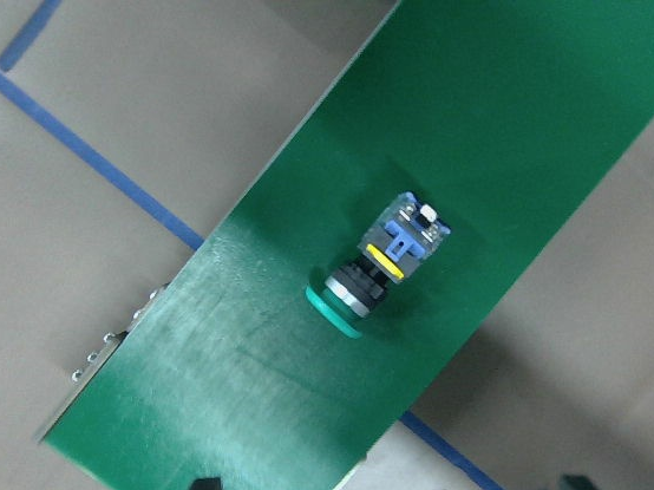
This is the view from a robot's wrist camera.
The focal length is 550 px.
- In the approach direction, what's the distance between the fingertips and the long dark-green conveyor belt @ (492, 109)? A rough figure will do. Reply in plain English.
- The axial distance from the jaws to the long dark-green conveyor belt @ (492, 109) is 0.15 metres.
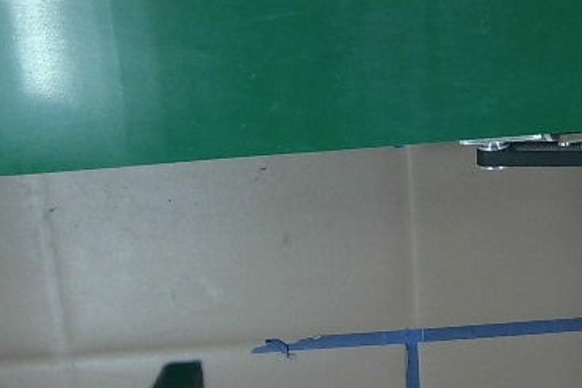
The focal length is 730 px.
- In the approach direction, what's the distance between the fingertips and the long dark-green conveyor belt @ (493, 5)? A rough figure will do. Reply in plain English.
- The axial distance from the jaws to the long dark-green conveyor belt @ (493, 5) is 0.25 metres.
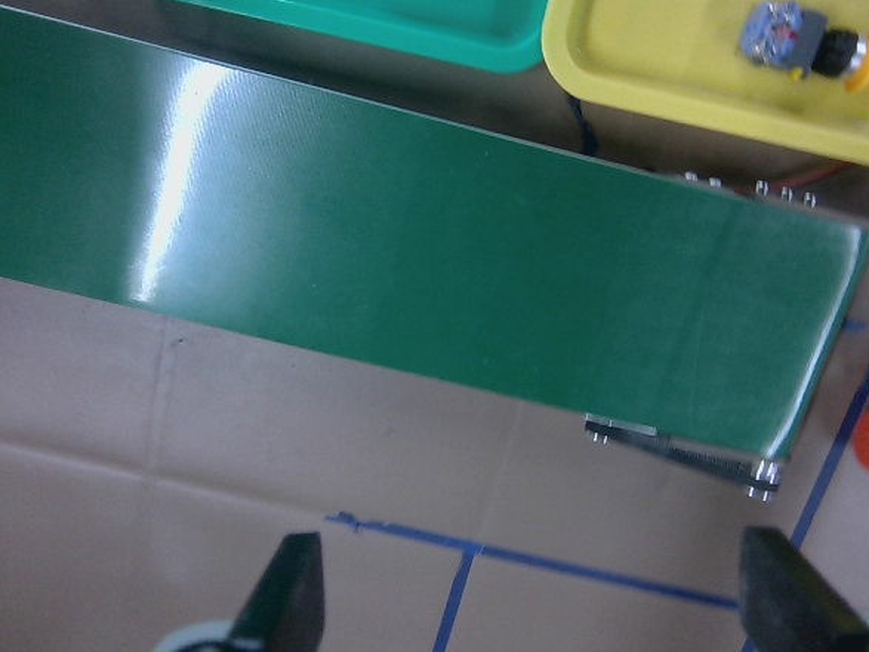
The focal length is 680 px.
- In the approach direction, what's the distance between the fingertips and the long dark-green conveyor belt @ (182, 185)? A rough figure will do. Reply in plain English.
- The axial distance from the jaws to the long dark-green conveyor belt @ (182, 185) is 0.23 metres.
